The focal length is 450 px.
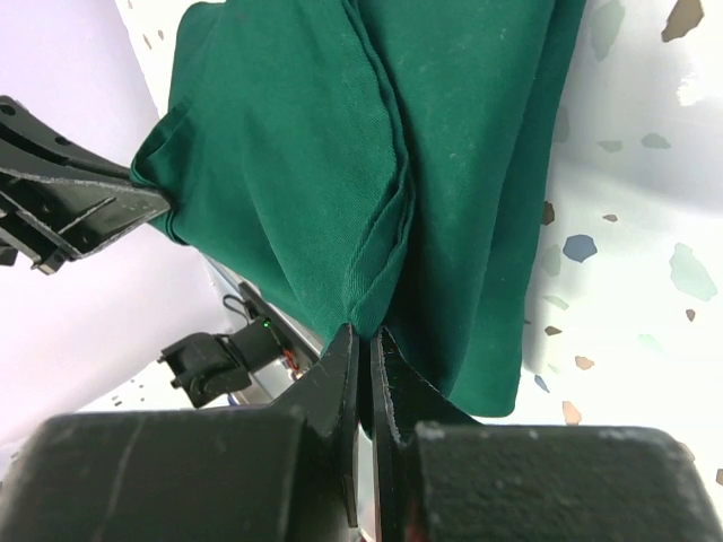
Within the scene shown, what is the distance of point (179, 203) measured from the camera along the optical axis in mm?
287

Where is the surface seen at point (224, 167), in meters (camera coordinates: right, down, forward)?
(-0.084, -0.063, 0.253)

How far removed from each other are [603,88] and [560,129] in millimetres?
21

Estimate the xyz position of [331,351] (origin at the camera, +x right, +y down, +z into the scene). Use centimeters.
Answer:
(-1.0, 1.9, 11.4)

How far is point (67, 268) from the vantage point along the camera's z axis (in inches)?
26.87

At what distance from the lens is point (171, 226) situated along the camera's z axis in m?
0.297

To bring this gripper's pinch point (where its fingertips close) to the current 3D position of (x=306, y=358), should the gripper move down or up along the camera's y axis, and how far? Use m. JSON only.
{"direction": "down", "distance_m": 0.087}

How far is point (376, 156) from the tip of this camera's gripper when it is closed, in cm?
6.1

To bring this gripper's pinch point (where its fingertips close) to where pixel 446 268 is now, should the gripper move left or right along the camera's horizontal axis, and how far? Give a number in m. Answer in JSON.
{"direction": "right", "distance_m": 0.026}

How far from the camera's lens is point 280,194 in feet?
0.648

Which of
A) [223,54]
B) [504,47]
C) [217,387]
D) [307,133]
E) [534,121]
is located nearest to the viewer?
[504,47]

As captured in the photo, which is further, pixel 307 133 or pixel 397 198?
pixel 307 133

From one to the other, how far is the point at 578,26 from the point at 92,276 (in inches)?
30.68

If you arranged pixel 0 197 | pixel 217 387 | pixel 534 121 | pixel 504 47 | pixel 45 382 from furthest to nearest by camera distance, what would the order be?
pixel 45 382 → pixel 217 387 → pixel 0 197 → pixel 534 121 → pixel 504 47

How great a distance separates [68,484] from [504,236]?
0.563 ft

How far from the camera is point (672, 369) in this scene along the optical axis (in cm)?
17.8

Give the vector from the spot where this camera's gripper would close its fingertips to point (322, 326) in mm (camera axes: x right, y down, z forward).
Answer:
(-17, 1, 24)

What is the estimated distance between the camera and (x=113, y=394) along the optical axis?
1.698 ft

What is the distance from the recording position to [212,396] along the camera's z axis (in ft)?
1.820

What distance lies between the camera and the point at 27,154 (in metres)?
0.269

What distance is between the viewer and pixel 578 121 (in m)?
0.160

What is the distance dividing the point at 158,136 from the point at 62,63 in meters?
0.422

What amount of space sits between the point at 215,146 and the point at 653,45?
212 mm

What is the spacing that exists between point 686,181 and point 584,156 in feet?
0.114

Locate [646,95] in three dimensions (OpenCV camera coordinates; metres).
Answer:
(0.087, -0.058, 0.139)

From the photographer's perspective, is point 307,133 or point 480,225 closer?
point 480,225

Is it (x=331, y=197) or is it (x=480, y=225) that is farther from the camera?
(x=331, y=197)
